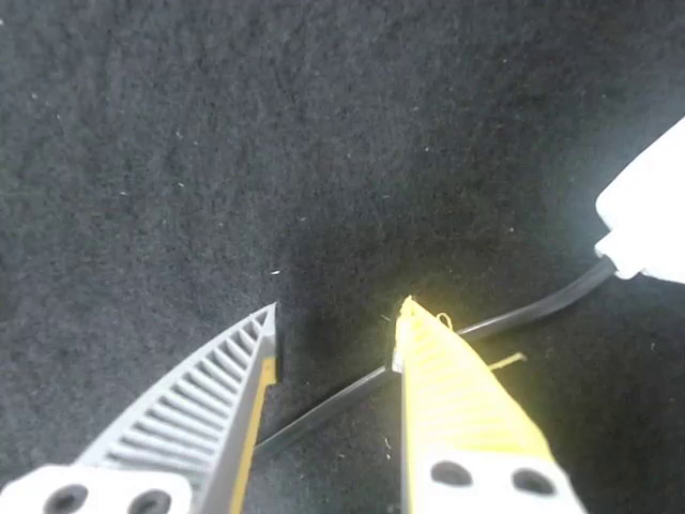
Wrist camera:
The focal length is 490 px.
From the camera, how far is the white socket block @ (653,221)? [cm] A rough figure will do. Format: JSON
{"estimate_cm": 12}
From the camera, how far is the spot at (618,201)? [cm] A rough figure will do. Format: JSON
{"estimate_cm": 12}
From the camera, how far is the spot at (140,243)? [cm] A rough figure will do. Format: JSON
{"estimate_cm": 13}
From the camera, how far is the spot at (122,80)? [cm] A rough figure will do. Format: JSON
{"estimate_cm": 13}
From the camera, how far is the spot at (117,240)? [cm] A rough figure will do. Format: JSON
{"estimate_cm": 13}
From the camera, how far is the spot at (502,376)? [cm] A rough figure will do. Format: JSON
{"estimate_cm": 14}
